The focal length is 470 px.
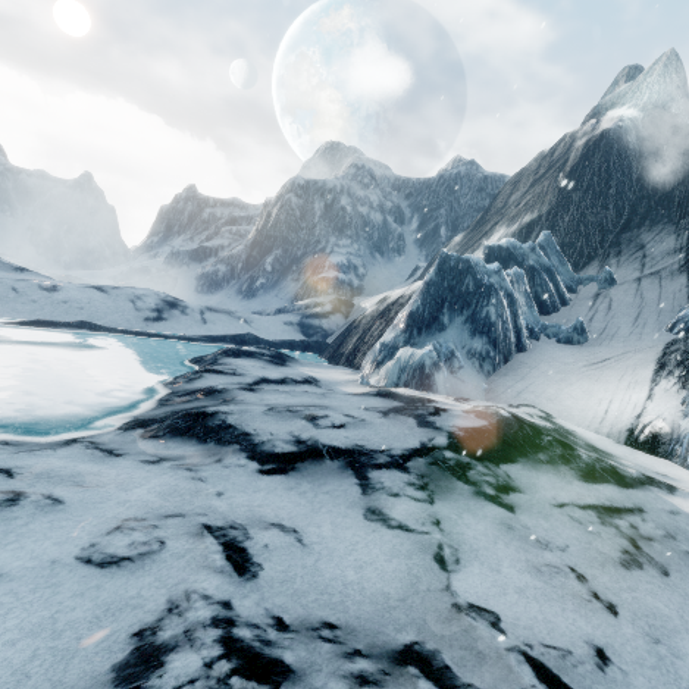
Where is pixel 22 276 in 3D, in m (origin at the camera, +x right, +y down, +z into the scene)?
(-23.34, -4.99, 36.82)

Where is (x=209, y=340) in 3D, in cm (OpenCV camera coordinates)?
(-901, -32, 3295)

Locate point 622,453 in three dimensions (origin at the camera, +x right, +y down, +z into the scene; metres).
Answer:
(9.06, 3.53, 14.54)

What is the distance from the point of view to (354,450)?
31.4ft

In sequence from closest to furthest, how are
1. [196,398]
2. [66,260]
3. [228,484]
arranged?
[228,484]
[196,398]
[66,260]

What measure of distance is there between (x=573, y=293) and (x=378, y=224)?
41.9 metres

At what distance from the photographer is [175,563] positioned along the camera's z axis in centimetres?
534

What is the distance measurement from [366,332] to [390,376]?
7.42 metres

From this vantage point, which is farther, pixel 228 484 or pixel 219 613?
pixel 228 484

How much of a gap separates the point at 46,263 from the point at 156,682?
8882cm

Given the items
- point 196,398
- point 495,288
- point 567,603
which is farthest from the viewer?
point 495,288

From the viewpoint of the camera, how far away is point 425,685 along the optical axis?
148 inches

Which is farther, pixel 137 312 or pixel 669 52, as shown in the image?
pixel 669 52

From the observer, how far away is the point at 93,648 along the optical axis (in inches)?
159

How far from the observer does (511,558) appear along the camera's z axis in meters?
6.45

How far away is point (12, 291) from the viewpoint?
110ft

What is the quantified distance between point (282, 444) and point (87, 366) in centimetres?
1415

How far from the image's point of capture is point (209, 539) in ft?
19.6

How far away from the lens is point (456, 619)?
16.1 feet

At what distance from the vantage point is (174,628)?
4.29m

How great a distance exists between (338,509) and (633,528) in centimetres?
533

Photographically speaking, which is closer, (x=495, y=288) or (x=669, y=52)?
(x=495, y=288)

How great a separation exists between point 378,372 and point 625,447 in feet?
36.6
